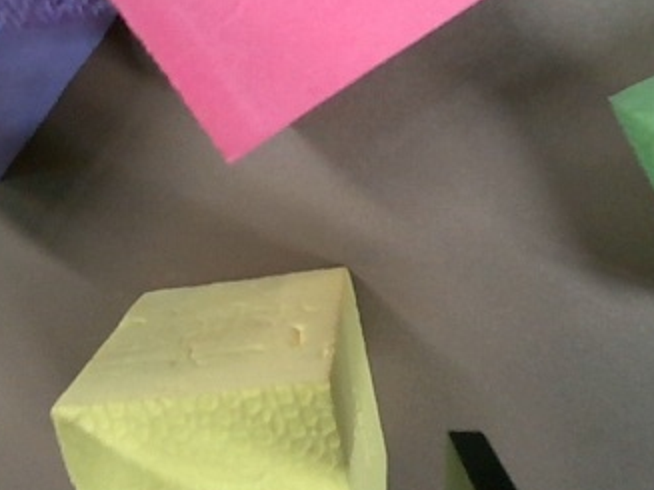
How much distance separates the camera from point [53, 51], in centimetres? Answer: ~16.6 centimetres.
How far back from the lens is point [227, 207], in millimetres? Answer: ~205 millimetres.
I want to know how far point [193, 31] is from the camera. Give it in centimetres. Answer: ~13.2 centimetres.
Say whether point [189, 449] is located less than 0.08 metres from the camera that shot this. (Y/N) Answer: N.
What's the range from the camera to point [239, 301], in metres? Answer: ~0.195 metres.
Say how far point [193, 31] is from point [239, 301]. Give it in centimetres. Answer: ~8.2 centimetres.
